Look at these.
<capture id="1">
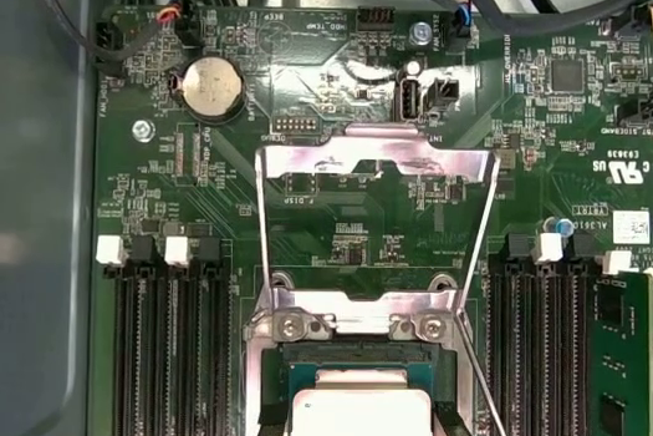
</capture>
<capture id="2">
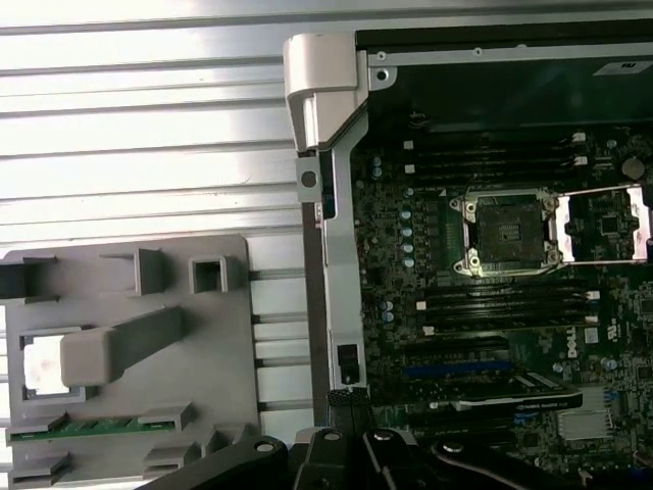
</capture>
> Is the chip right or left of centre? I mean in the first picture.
Right.
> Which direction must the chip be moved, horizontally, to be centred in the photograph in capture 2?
Left.
